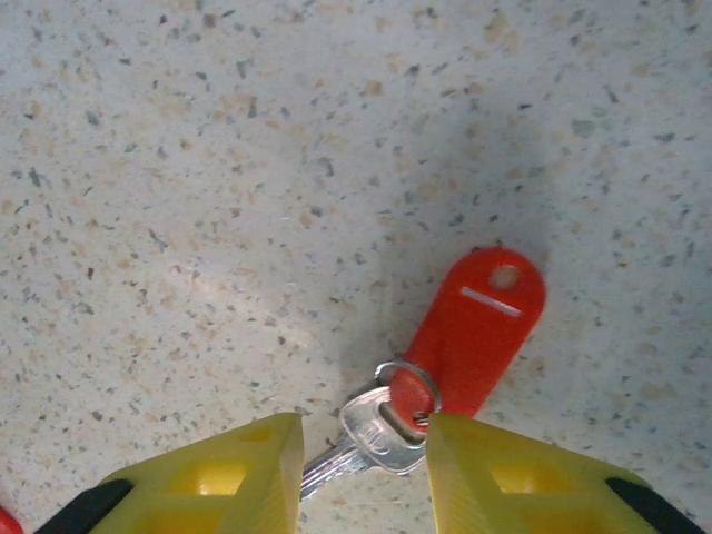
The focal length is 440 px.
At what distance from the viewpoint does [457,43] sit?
0.282 ft

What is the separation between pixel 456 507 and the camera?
0.068 metres

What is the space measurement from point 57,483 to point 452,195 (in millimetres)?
164

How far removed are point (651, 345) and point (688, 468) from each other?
0.031 meters

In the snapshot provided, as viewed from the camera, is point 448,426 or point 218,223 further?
point 218,223

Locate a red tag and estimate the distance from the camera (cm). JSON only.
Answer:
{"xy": [473, 327], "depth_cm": 9.4}

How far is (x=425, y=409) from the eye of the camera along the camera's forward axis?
10.1cm

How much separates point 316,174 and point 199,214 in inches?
1.30

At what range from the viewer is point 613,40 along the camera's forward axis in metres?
0.080

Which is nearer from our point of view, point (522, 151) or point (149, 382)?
point (522, 151)

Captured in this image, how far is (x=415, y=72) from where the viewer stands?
0.292 ft

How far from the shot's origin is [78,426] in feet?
0.460

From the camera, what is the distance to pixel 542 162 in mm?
88

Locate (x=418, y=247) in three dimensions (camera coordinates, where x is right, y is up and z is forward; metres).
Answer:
(0.014, 0.005, 0.098)

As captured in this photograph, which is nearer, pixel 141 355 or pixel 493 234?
pixel 493 234

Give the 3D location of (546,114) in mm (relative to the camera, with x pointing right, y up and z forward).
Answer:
(37, 31, 85)

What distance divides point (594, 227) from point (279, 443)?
7.4cm

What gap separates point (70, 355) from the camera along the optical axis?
13.3 cm

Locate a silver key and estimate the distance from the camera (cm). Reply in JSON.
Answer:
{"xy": [373, 437], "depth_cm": 11.3}
